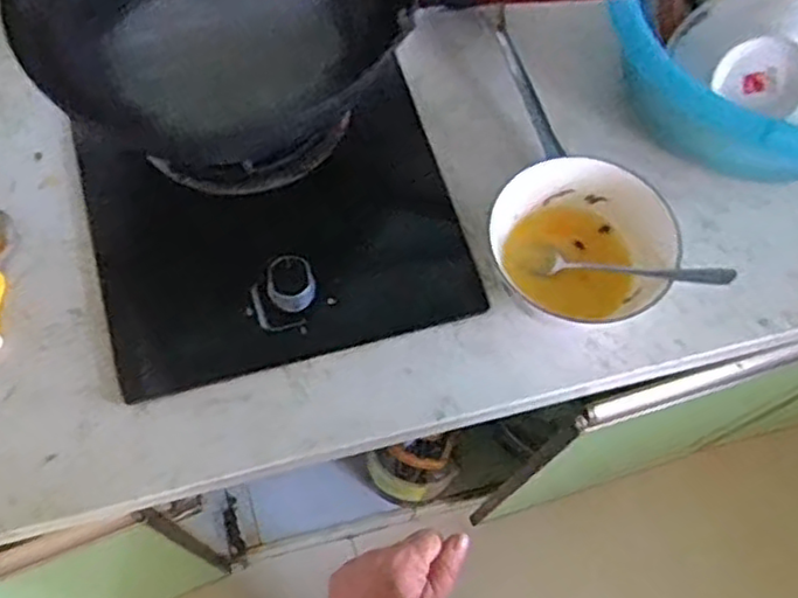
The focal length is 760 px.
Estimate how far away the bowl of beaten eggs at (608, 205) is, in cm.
62.9
